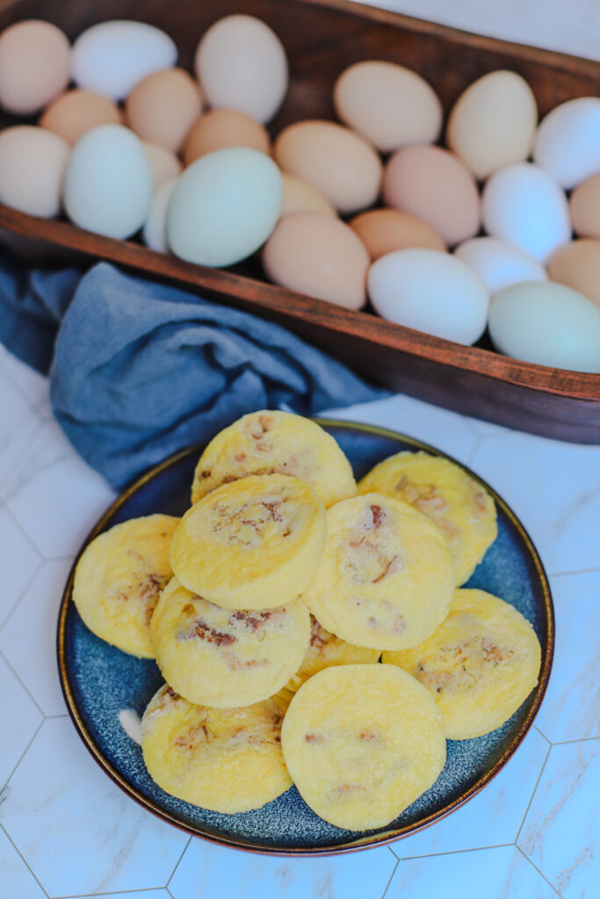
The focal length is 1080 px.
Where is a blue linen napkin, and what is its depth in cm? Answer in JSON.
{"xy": [173, 370], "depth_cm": 49.8}
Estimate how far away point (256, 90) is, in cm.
54.8
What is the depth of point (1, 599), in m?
0.494
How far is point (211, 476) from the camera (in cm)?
44.7
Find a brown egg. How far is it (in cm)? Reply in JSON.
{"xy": [331, 162], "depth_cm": 53.1}
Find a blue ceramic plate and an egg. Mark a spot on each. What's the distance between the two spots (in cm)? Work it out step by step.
Blue ceramic plate: pixel (288, 813), depth ~ 41.7 cm
Egg: pixel (429, 294), depth ~ 47.5 cm
Offset in the image plane ~ 21.7 cm
Depth offset = 47.5 - 41.7 = 5.8 cm
Total distance = sqrt(offset in the image plane**2 + depth offset**2) = sqrt(21.7**2 + 5.8**2) = 22.5 cm
